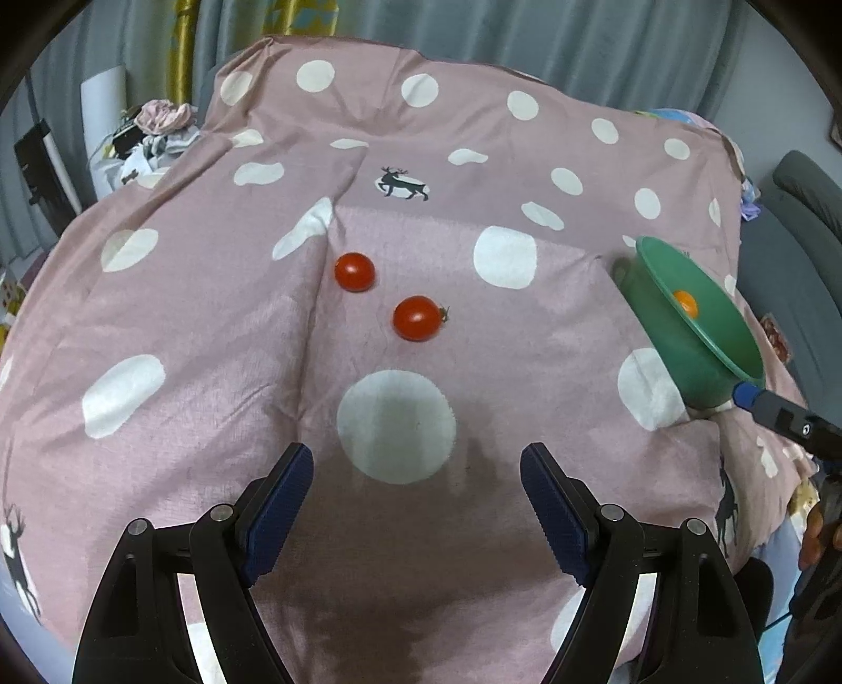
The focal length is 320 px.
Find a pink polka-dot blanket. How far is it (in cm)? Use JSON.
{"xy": [188, 333], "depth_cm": 17.8}
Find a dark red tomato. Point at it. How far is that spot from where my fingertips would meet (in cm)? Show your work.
Where the fingertips would meet: at (417, 443), depth: about 13.1 cm
Dark red tomato: at (355, 269), depth: about 22.0 cm
Forward = object depth - fingertip depth = 22.0 - 13.1 = 8.9 cm
Right of the fingertips: about -4.4 cm
Down from the fingertips: about -9.8 cm
Straight-line distance = sqrt(forward^2 + right^2 + down^2) = sqrt(8.9^2 + (-4.4)^2 + (-9.8)^2) = 14.0 cm
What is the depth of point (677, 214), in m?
0.473
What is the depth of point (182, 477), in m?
0.111
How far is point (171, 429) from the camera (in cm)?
12.4
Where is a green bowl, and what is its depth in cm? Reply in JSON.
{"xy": [682, 340], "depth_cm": 20.0}
